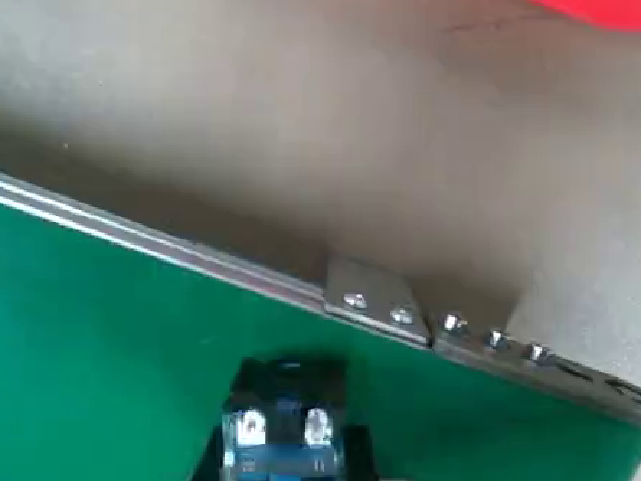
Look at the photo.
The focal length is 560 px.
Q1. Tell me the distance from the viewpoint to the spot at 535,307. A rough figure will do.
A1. 0.23 metres

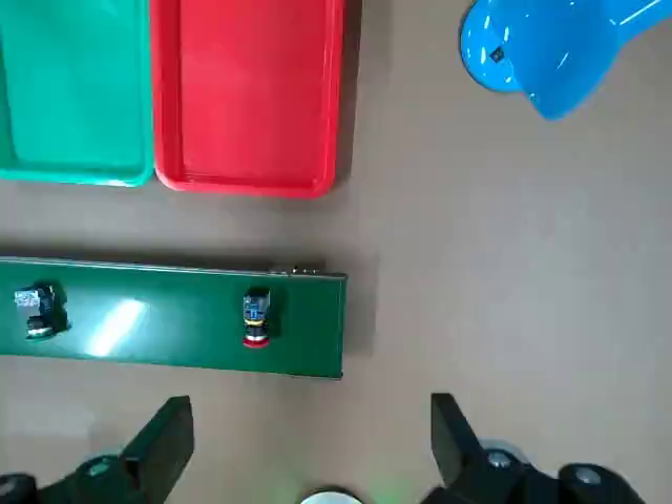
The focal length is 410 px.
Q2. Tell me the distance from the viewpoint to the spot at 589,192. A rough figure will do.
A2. 0.60 metres

